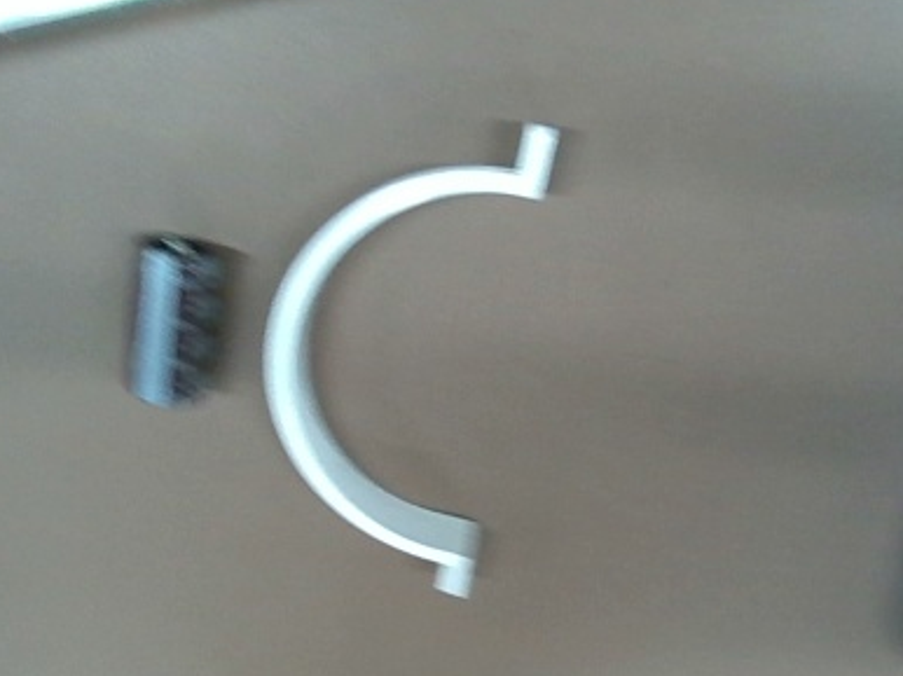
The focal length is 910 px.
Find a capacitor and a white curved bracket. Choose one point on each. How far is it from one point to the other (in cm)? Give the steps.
Capacitor: at (181, 321), depth ≈ 34.3 cm
White curved bracket: at (291, 345), depth ≈ 35.5 cm
Offset in the image plane ≈ 3.9 cm
Depth offset = 35.5 - 34.3 = 1.2 cm
Straight-line distance = √(offset in the image plane² + depth offset²) = √(3.9² + 1.2²) = 4.1 cm
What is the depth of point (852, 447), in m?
0.398
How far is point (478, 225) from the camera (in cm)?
35.5
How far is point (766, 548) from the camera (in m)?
0.418
